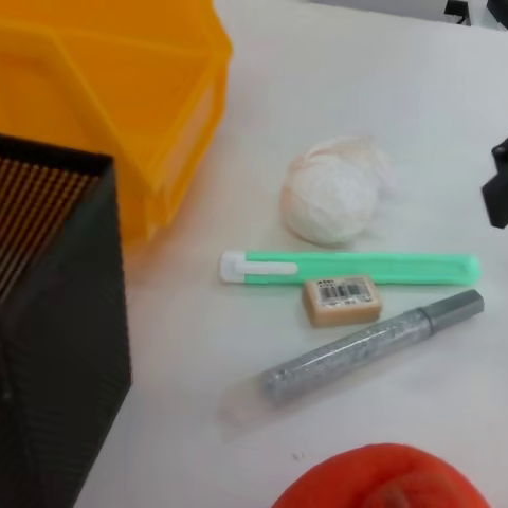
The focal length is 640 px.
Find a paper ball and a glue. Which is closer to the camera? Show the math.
Paper ball: pixel (333, 195), depth ≈ 31.3 cm
Glue: pixel (362, 348), depth ≈ 27.6 cm
Depths: 27.6 < 31.3
Answer: glue
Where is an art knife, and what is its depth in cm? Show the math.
Pixel: (350, 266)
Opposite edges: (219, 267), (479, 269)
Apparent size = √((479 - 219)² + (269 - 267)²) = 260 px
Actual size ≈ 12.8 cm
Distance from the camera = focal length × actual size / apparent size = 640 × 12.8 / 260 = 31.5 cm
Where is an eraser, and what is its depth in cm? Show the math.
Pixel: (342, 302)
Opposite edges: (304, 305), (380, 298)
Apparent size = √((380 - 304)² + (305 - 298)²) = 76 px
Actual size ≈ 3.5 cm
Distance from the camera = focal length × actual size / apparent size = 640 × 3.5 / 76 = 29.5 cm
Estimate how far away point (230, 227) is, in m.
0.345
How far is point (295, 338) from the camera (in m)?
0.291
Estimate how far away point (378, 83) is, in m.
0.475
